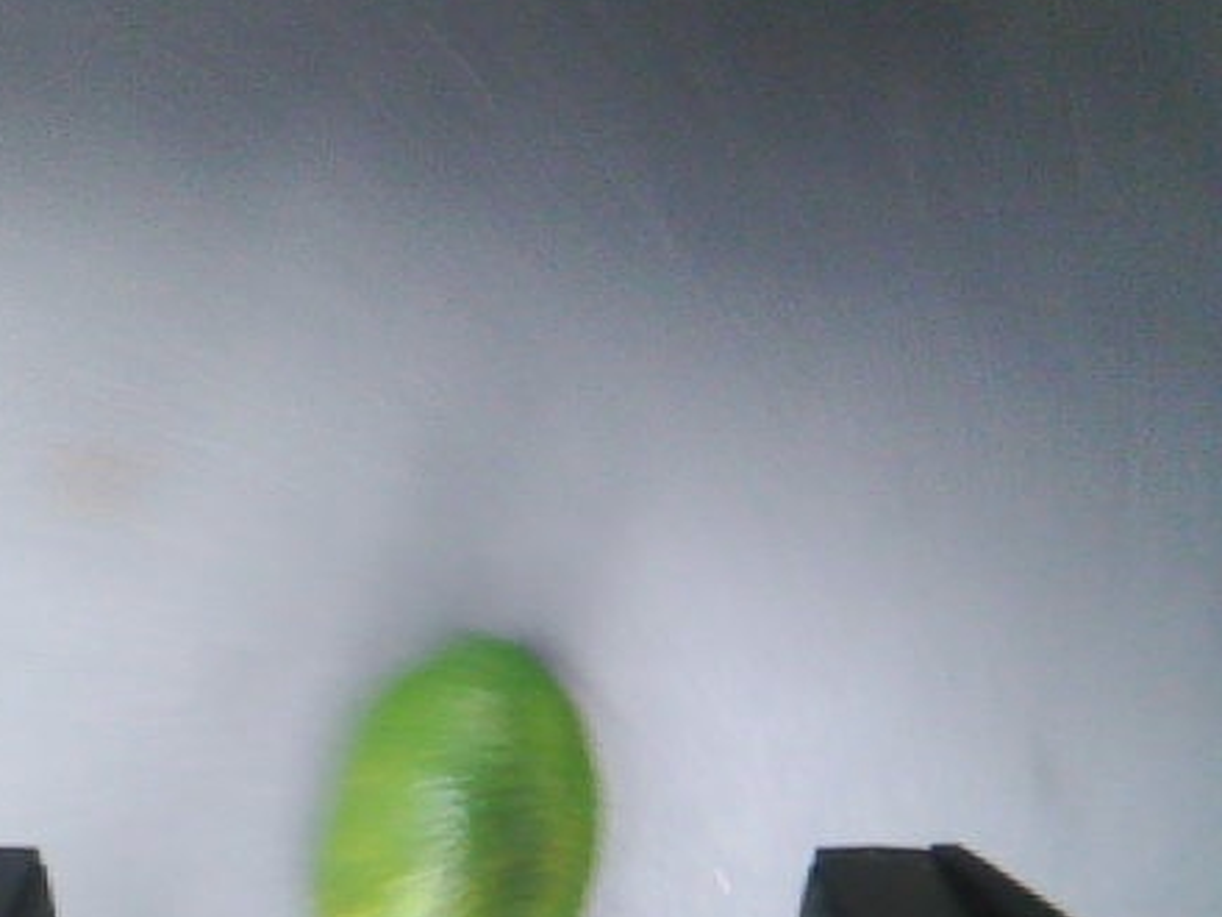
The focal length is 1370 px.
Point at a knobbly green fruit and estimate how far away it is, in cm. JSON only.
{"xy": [454, 871], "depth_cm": 26.8}
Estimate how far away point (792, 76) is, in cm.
28.8
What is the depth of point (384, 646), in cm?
29.3
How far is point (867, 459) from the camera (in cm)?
28.8
